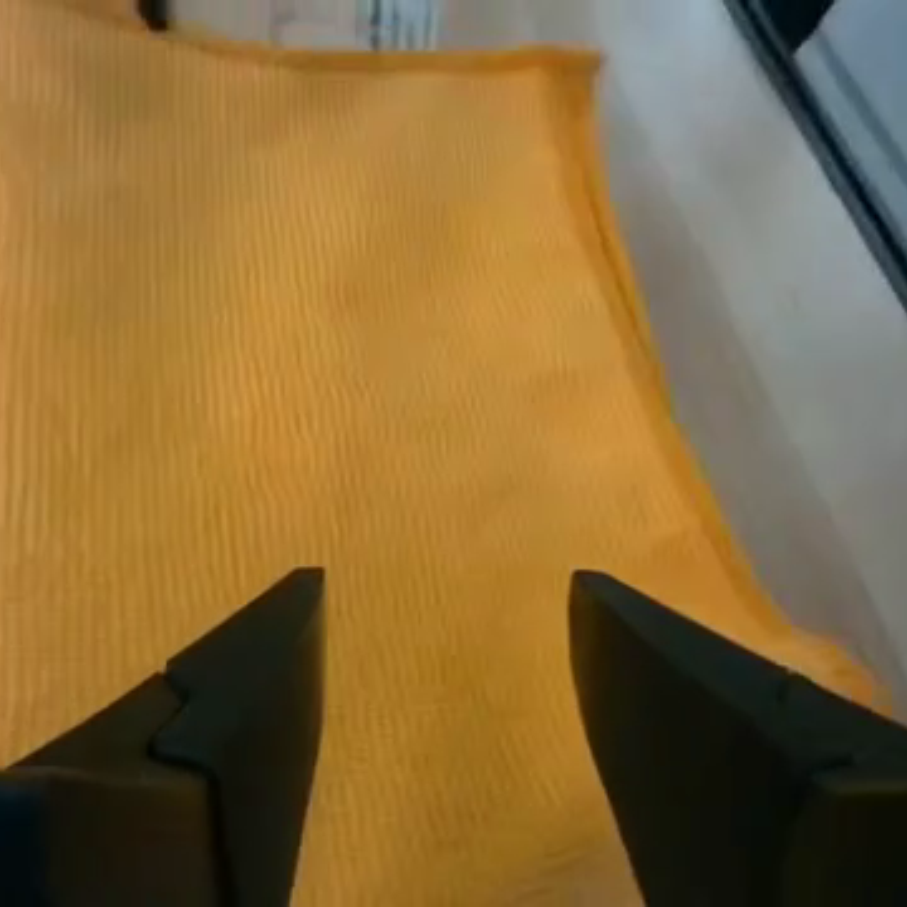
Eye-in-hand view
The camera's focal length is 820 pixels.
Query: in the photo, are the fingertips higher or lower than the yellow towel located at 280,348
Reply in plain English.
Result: The fingertips are lower in the photo.
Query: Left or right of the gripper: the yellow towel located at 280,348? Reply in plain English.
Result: Left!
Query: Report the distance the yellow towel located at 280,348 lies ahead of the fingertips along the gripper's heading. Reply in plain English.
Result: Around 6.4 centimeters forward.
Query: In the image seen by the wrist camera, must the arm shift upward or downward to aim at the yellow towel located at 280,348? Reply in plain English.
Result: Shift up, then it points at the yellow towel located at 280,348.
